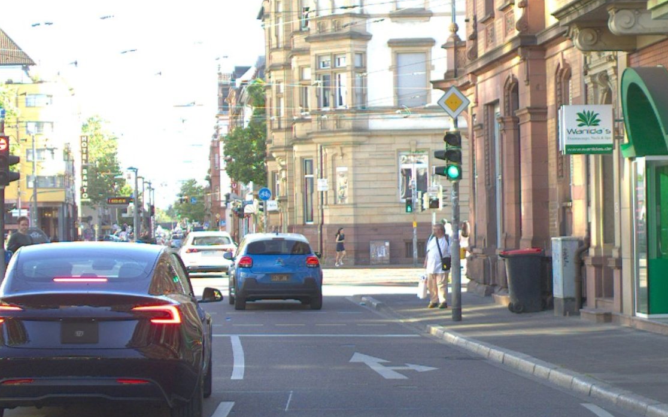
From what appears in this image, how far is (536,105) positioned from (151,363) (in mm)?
24949

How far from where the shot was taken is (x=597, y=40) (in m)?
28.6

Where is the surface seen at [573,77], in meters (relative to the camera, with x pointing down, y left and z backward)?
(-2.26, -4.14, -35.58)

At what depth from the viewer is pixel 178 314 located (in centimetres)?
1521

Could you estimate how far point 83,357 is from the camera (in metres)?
15.1

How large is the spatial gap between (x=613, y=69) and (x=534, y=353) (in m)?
8.51

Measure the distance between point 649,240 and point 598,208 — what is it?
4.28 metres

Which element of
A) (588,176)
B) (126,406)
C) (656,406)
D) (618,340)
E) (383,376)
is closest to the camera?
(126,406)

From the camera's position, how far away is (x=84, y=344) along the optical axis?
1499 centimetres

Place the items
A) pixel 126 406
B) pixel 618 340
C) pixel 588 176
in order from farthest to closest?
pixel 588 176 > pixel 618 340 > pixel 126 406

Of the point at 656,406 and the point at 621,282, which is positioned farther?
the point at 621,282

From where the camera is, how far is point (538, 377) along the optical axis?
855 inches

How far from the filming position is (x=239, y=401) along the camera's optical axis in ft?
61.4

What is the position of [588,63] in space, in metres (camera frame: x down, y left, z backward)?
(-2.43, -4.27, -34.49)

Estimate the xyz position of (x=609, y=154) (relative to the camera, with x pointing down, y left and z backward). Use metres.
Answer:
(-0.78, -3.95, -29.47)

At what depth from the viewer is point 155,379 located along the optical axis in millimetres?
15067

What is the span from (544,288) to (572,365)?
42.2 feet

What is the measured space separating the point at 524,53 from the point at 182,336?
23.5 metres

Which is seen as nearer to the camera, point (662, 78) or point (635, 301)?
point (662, 78)

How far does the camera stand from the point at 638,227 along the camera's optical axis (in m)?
30.2

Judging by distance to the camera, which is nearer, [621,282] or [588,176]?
[621,282]

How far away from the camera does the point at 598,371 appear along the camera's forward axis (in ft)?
68.9

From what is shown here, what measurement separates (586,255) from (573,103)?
3630 millimetres
